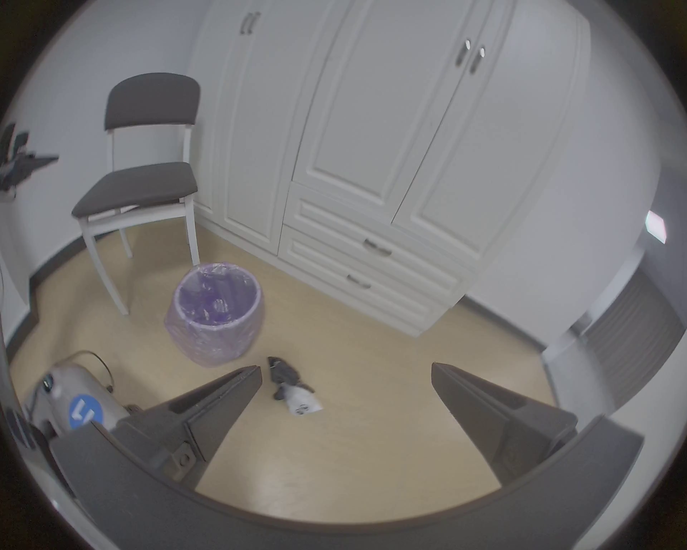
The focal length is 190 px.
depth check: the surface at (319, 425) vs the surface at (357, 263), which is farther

the surface at (357, 263)

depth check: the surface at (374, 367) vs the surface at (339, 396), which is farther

the surface at (374, 367)

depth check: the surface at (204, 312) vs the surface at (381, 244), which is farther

the surface at (381, 244)

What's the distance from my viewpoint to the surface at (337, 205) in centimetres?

~63.5 cm

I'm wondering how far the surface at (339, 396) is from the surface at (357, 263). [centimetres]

~49.7 cm

